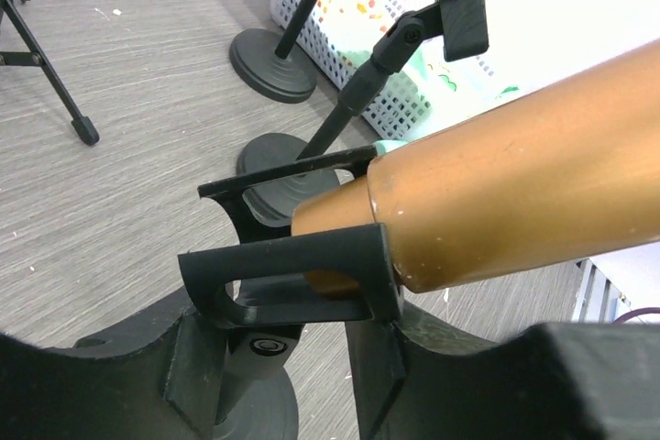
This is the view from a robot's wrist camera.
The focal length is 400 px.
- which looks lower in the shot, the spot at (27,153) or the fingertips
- The fingertips.
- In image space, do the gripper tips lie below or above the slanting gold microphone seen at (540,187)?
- Below.
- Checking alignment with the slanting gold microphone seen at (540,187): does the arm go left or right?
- Right.
